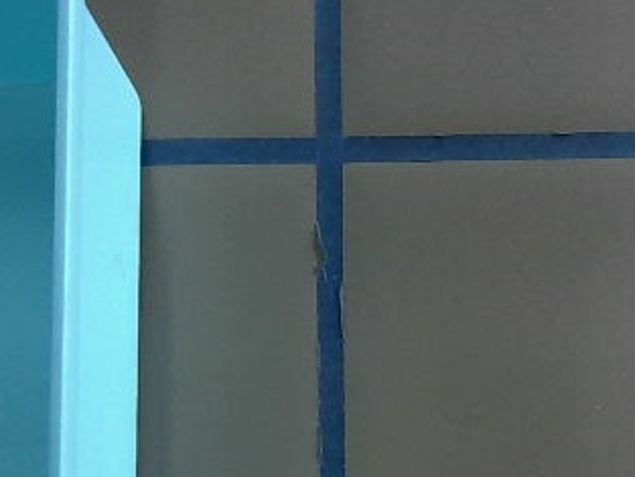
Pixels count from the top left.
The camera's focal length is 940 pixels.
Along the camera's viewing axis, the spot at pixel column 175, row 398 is 36.3 cm out.
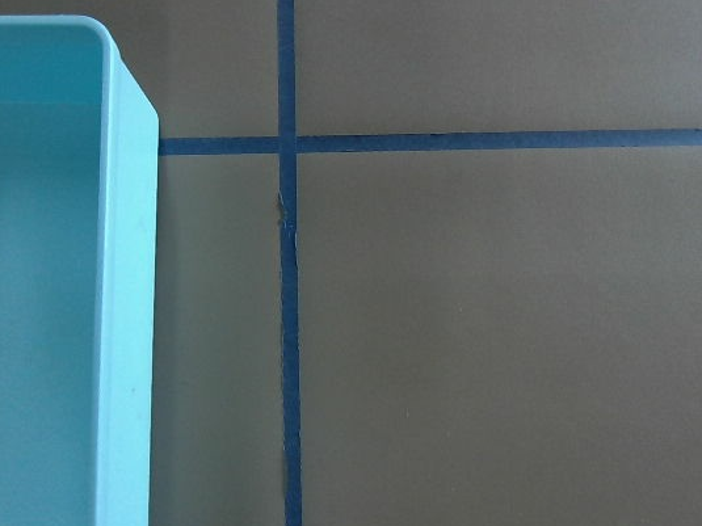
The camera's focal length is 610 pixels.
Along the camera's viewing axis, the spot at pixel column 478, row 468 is 36.5 cm out.
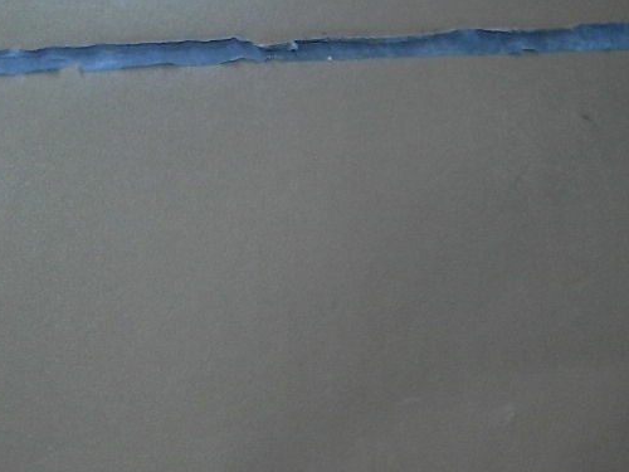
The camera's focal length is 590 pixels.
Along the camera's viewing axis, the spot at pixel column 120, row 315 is 17.0 cm out.
